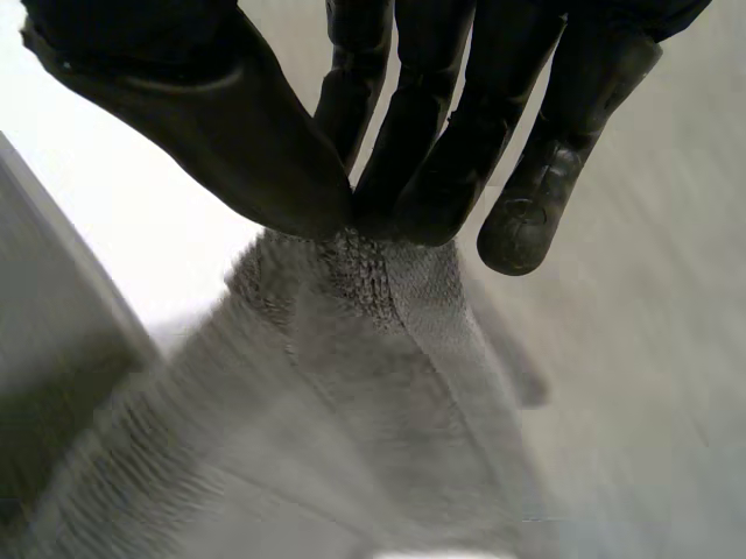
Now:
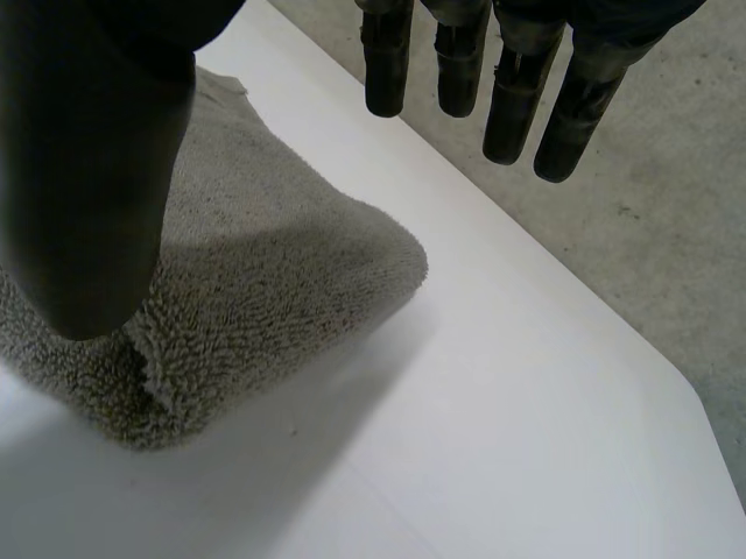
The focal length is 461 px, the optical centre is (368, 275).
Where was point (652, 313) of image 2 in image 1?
[523, 419]
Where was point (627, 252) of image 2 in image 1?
[511, 354]
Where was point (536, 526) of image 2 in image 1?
out of view
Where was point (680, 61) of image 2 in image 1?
[589, 183]
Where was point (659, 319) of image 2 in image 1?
[528, 426]
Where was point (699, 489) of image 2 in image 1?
out of view
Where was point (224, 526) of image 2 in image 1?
out of view
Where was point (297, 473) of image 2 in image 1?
out of view
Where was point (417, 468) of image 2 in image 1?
out of view
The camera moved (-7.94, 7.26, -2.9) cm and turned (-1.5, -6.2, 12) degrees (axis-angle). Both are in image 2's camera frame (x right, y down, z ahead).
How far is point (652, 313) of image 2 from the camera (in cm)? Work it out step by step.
Same point in image 1: (523, 419)
Lens distortion: small
Corrected for the turn = (523, 419) rotated by (1.5, 6.2, -12) degrees = (606, 370)
Disparity in y = 370 - 313 = 57 px
Pixels from centre = 370 - 275 = 95 px
Depth = (focal length * move down - pixels from centre * move ahead) / disparity = (461 * 7.26 - 95 * (-2.9)) / 57 = (3346.86 - (-275.5)) / 57 = 3622.36 / 57 = 63.6 cm
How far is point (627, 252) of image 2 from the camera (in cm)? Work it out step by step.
Same point in image 1: (511, 354)
Lens distortion: small
Corrected for the turn = (511, 354) rotated by (1.5, 6.2, -12) degrees = (580, 307)
Disparity in y = 307 - 252 = 55 px
Pixels from centre = 307 - 275 = 32 px
Depth = (focal length * move down - pixels from centre * move ahead) / disparity = (461 * 7.26 - 32 * (-2.9)) / 55 = (3346.86 - (-92.8)) / 55 = 3439.66 / 55 = 62.5 cm
